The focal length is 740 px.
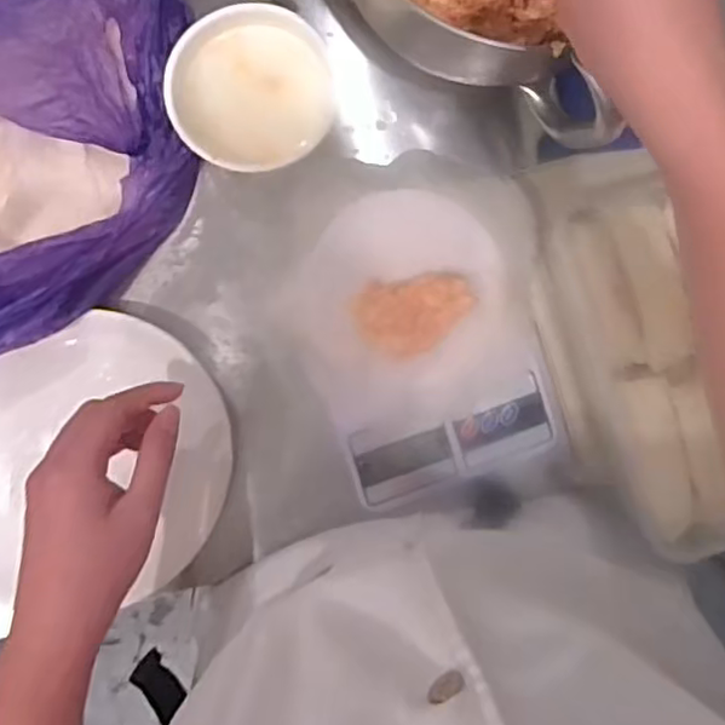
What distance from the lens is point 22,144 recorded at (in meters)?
0.498

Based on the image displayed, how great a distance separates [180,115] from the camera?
1.558 feet

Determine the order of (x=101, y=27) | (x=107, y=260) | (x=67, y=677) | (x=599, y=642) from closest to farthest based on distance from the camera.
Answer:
(x=599, y=642) → (x=67, y=677) → (x=101, y=27) → (x=107, y=260)

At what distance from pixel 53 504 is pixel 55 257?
16.5 cm

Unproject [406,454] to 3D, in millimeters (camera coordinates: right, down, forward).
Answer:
(34, 61, 554)

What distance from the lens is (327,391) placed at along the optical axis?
0.540m

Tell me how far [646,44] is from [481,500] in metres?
0.374

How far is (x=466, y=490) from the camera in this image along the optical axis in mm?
566

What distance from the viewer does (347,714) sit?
0.329 metres

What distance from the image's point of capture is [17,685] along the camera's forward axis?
1.327 feet

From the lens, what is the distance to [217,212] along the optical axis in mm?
544

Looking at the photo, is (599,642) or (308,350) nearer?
(599,642)

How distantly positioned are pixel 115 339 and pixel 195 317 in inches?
2.16

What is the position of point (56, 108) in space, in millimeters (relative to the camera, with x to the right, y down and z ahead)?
(-199, -169, 478)

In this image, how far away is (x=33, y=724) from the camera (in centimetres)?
39.8

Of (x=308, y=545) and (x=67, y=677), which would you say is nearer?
(x=67, y=677)

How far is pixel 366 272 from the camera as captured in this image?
51.7cm

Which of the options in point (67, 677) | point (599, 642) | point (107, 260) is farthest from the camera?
point (107, 260)

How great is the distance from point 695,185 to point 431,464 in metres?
0.316

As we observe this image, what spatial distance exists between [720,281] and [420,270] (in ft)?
0.806

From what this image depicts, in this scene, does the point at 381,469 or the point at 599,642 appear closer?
the point at 599,642

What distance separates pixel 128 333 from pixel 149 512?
0.143 m

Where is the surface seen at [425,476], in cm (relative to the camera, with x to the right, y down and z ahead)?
(4.9, 7.7, 56.1)
